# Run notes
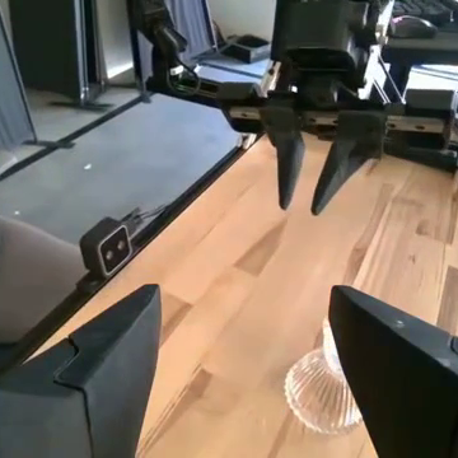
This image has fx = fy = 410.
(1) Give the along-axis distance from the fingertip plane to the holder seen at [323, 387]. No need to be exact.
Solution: 19 cm
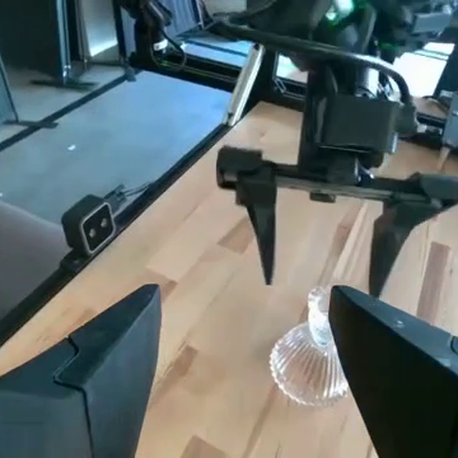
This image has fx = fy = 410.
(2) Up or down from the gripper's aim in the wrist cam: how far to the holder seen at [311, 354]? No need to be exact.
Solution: Down: 17 cm
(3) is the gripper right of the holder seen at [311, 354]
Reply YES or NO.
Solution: NO
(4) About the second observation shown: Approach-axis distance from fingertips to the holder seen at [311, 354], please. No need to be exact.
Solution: 20 cm
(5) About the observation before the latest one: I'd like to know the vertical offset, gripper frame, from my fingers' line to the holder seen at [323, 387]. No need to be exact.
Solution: Down: 19 cm
